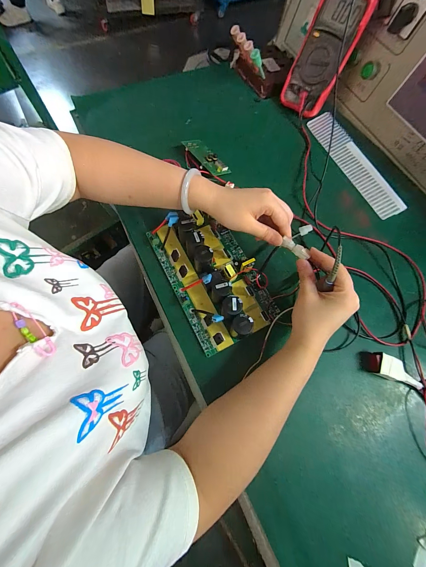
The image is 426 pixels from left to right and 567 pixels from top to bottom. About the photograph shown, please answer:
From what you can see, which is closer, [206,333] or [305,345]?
[305,345]

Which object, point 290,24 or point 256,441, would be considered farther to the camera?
point 290,24

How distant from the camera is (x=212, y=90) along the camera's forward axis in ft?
1.894

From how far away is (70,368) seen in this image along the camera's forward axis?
0.232 m

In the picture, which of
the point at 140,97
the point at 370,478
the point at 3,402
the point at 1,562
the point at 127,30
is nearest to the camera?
the point at 1,562

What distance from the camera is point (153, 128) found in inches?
21.52

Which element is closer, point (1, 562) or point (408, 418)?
point (1, 562)

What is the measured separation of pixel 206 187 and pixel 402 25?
1.536ft

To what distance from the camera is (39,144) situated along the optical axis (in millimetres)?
286

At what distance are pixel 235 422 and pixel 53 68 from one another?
264.4 centimetres

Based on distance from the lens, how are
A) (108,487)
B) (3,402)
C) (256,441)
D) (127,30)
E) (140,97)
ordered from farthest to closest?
1. (127,30)
2. (140,97)
3. (256,441)
4. (108,487)
5. (3,402)

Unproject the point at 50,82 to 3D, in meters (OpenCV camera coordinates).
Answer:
(-1.186, -1.462, 1.755)

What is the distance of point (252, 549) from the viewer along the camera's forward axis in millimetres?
369

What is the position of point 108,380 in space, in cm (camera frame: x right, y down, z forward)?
(-10.4, 9.7, 24.0)

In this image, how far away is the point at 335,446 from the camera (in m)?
0.333

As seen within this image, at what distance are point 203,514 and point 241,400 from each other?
0.117 m

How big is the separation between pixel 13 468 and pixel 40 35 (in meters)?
2.916

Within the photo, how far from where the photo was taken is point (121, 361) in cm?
26.8

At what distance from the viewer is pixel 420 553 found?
29.6 cm

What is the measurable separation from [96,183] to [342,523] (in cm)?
54.8

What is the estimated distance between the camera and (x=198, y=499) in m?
0.257

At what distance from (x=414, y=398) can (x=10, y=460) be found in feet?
1.565

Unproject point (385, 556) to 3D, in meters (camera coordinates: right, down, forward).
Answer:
(0.210, 0.333, 0.294)
